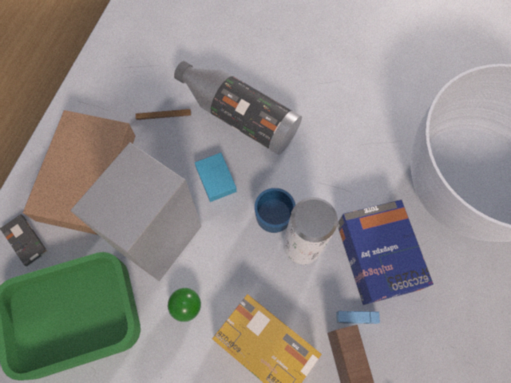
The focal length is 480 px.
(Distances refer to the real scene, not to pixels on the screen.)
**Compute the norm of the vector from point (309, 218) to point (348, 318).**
6 inches

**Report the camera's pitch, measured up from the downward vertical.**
20 deg

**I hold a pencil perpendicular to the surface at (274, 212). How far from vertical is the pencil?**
0 deg

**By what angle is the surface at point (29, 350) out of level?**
0 deg

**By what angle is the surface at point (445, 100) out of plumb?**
6 deg

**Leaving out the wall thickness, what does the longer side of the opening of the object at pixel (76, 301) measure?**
6 inches

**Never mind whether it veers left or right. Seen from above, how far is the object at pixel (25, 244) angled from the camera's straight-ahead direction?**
41 deg

